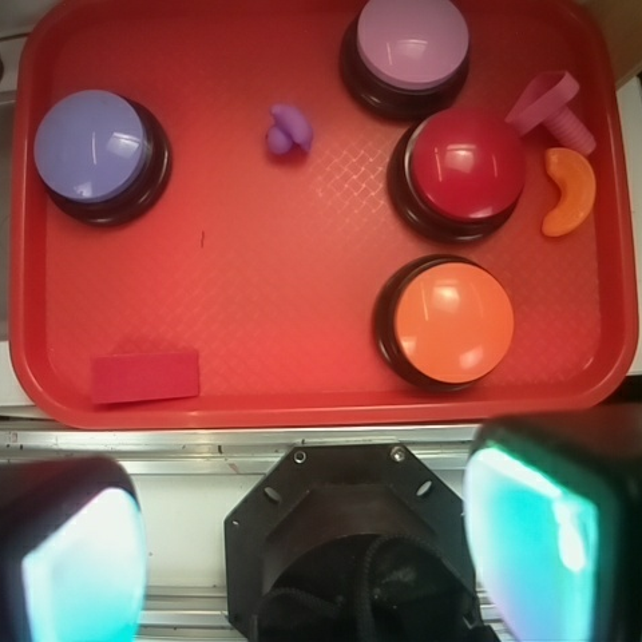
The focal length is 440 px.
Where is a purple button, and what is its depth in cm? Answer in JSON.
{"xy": [411, 40], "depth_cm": 26.3}
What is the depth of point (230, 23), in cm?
29.3
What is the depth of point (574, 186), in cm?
28.4
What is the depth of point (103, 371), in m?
0.27
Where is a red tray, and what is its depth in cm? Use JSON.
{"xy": [257, 266], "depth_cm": 28.6}
